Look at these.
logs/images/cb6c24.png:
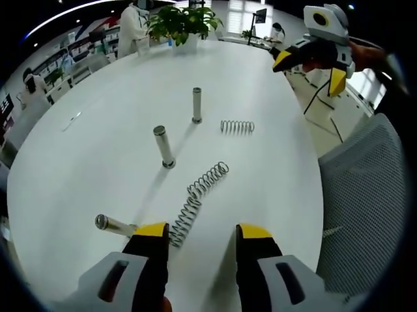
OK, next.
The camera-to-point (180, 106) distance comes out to 0.241 m.
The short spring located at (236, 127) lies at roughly 0.212 m from the camera.
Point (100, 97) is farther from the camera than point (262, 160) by 0.121 m.
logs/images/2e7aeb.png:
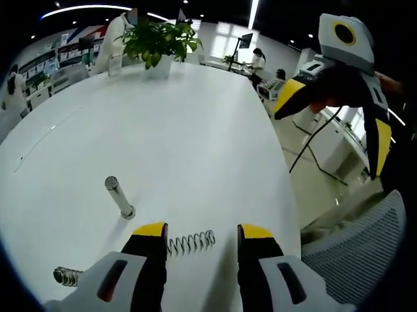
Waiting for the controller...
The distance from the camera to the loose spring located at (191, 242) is 0.122 m.
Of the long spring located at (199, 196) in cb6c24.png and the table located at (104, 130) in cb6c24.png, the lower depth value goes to the long spring.
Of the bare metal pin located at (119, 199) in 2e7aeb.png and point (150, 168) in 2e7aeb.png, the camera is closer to the bare metal pin located at (119, 199) in 2e7aeb.png.
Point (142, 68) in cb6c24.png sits 0.428 m from the camera.
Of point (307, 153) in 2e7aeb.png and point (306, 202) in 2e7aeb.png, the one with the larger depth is point (307, 153) in 2e7aeb.png.
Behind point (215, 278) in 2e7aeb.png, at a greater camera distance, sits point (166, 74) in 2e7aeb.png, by 0.470 m.
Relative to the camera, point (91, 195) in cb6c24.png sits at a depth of 0.136 m.
